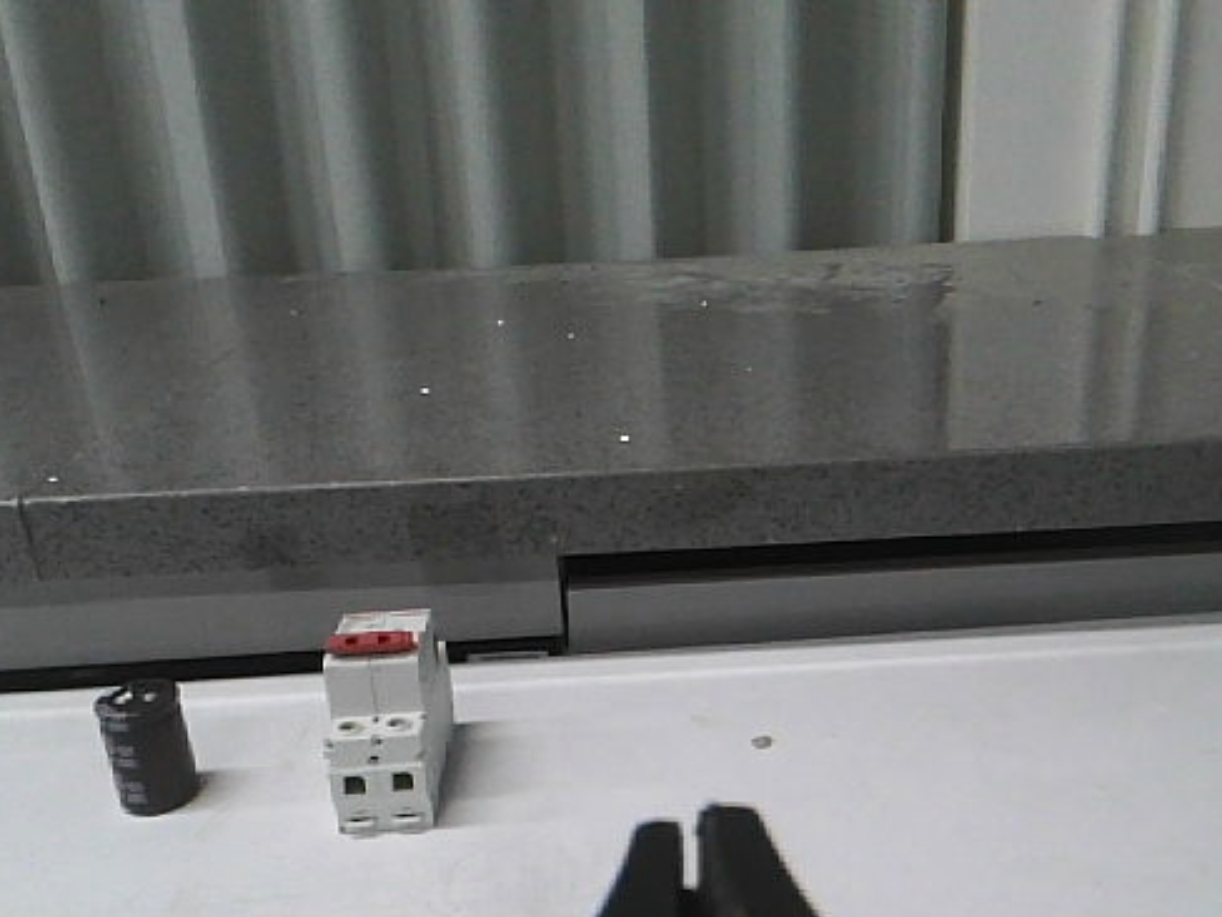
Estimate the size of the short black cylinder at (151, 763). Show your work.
Real size ≈ 5.3 cm
Edge pixels: (132, 681), (164, 813)
Size in pixels = sqrt((164 - 132)^2 + (813 - 681)^2) = 136 px
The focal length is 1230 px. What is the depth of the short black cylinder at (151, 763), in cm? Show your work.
Distance = focal length * real size / size in pixels = 1230 * 5.3 / 136 = 47.9 cm
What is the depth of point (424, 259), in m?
1.081
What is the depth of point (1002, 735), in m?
0.514
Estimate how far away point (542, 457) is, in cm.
57.0
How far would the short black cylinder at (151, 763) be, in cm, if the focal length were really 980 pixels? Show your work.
Distance = focal length * real size / size in pixels = 980 * 5.3 / 136 = 38.2 cm
